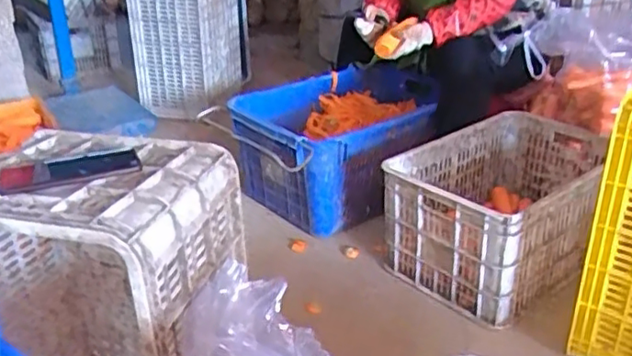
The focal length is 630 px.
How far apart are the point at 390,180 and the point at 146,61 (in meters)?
1.233

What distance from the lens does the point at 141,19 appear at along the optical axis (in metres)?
2.267

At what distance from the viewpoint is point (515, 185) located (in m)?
1.635

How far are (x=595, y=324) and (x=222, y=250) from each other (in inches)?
27.36

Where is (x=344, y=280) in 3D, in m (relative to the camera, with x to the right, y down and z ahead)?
(0.066, 0.243, 1.488)

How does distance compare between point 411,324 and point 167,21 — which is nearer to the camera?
point 411,324

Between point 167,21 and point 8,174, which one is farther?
point 167,21

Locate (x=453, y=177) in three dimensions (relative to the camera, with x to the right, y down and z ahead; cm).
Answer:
(34.0, -0.1, 155.1)

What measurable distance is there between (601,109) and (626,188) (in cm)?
50.8

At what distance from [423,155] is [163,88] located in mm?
1138

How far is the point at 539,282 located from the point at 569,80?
513 millimetres

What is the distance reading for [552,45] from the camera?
1.468m

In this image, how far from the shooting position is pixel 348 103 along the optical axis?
1.834 m

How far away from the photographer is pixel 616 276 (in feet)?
3.522

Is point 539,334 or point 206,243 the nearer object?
point 206,243

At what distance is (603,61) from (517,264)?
21.60 inches

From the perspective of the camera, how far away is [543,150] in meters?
1.532

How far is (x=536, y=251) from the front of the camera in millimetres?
1247

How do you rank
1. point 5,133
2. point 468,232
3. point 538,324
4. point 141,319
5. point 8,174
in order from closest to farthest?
point 141,319 < point 8,174 < point 468,232 < point 538,324 < point 5,133

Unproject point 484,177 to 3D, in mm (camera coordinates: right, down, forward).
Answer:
(434, -1, 1614)

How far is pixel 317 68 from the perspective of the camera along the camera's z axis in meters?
2.526

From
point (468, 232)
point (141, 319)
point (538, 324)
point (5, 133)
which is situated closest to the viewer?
point (141, 319)

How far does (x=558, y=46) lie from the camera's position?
57.32 inches
